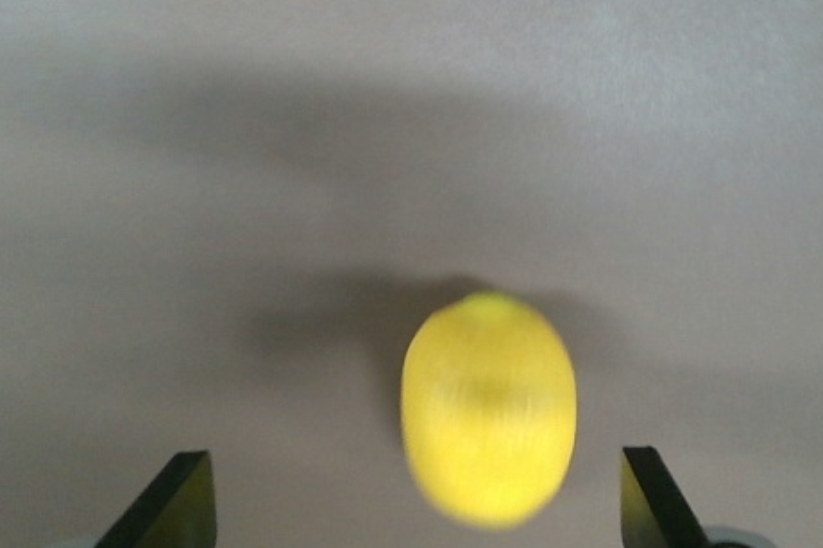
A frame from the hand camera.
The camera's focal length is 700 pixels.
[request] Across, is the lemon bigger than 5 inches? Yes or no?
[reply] No.
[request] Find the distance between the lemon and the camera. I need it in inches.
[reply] Approximately 7.7 inches.
